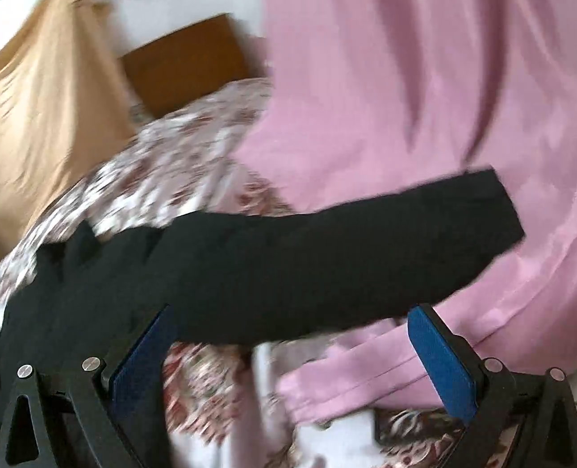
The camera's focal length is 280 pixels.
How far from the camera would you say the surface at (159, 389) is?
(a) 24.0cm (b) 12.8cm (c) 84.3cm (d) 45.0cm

(a) 24.0cm

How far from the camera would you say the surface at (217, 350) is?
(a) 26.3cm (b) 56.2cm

(a) 26.3cm

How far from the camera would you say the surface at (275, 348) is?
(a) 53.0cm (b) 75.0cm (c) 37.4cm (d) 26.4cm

(d) 26.4cm

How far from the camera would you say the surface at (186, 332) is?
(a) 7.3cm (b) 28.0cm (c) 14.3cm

(b) 28.0cm

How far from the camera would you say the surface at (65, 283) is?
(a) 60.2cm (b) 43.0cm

(b) 43.0cm

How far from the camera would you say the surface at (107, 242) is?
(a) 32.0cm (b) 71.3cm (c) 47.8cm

(c) 47.8cm

